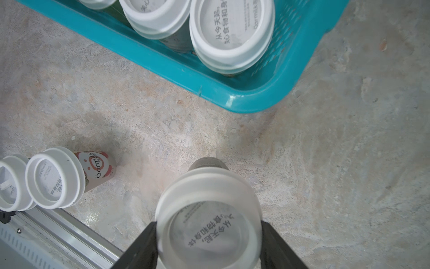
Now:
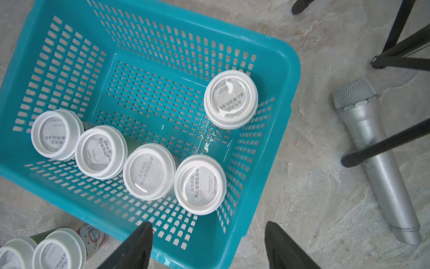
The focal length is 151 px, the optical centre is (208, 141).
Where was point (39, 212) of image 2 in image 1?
[43, 141]
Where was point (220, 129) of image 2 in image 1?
hidden
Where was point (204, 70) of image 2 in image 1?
out of view
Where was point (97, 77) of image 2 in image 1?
out of view
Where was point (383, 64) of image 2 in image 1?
out of view
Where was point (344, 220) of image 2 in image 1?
out of view
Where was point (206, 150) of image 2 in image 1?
hidden
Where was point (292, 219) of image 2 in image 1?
[356, 161]
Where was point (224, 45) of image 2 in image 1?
out of view
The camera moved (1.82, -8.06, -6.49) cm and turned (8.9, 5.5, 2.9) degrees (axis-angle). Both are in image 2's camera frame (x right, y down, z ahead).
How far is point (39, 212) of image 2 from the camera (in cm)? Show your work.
Same point in image 1: (43, 141)
Lens distortion: small, but non-square pixels can throw off triangulation
Depth ≈ 31.2 cm
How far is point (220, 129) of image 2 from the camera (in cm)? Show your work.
Same point in image 1: hidden, so can't triangulate
Depth ≈ 27.6 cm
